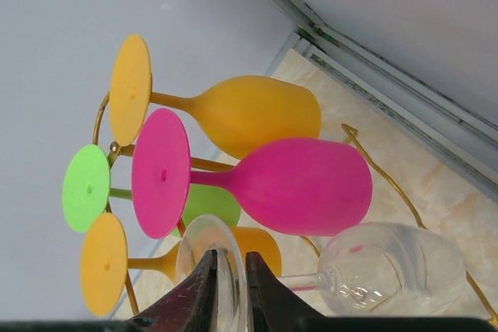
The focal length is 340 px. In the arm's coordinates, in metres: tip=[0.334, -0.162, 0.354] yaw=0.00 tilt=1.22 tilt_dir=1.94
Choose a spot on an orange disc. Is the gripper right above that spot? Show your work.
Orange disc: at (132, 76)
Going straight down, the gripper lands at: (441, 268)
Error right in the picture ≈ -0.093 m
Error up in the picture ≈ 0.124 m
Picture right, in the arm's axes = (cos(yaw), sin(yaw)) = (cos(0.00), sin(0.00)) = (1.000, 0.000)
Picture up, in the arm's axes = (-sin(yaw), cos(yaw)) = (0.000, 1.000)
Move = error right × picture right + error up × picture up = -0.093 × (1.000, 0.000) + 0.124 × (0.000, 1.000) = (-0.093, 0.124) m
Goal = tip + move = (0.334, -0.162) + (-0.093, 0.124) = (0.241, -0.038) m
Distance to move = √((-0.093)² + 0.124²) = 0.155 m
Lined up (within 0.02 m)? 0.155 ≥ 0.02, so no
